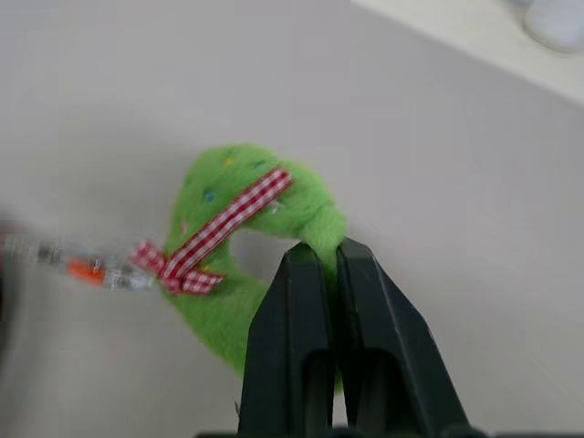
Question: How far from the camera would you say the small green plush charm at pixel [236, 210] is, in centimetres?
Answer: 9.8 cm

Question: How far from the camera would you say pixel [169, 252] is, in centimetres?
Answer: 10.9 cm

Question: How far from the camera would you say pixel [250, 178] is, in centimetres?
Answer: 10.5 cm

